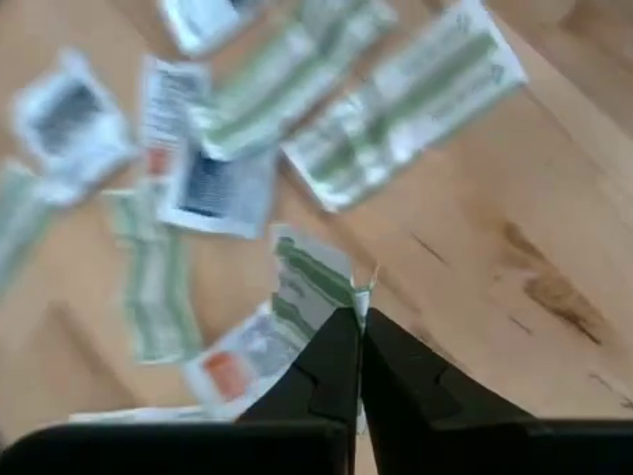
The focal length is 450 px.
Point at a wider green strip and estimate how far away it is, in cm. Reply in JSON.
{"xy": [478, 48], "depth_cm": 15.0}
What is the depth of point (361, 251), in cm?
16.9
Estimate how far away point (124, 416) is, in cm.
21.1
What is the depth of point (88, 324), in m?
0.213
